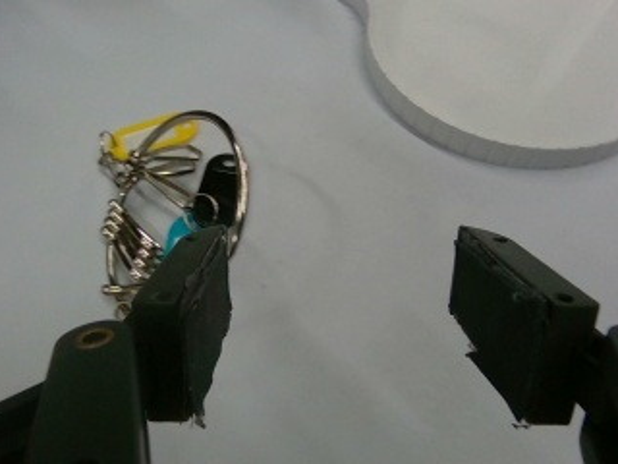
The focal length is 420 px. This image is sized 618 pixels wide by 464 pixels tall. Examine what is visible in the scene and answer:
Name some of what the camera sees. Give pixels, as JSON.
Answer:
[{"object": "key ring", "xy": [149, 169]}]

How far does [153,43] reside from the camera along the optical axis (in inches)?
10.38

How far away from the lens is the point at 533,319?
0.071 m

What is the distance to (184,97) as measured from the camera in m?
0.241

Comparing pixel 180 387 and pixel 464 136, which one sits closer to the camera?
pixel 180 387

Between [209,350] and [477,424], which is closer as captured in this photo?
[209,350]

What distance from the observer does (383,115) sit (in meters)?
0.232

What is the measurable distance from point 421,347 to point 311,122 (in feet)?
0.425

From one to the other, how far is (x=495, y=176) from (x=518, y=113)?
1.39 inches

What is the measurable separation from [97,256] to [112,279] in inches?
0.66

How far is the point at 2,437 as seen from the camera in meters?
0.059

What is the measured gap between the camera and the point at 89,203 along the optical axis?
208 mm

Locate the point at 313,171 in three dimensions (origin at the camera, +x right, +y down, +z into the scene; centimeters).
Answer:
(0.2, -3.1, 21.5)

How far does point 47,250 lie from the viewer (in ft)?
0.644

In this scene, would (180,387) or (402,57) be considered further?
(402,57)

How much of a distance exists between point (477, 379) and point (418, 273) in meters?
0.049

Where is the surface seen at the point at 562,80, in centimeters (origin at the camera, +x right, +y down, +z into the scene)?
(13.6, -8.1, 22.5)

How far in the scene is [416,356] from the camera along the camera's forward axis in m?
0.171
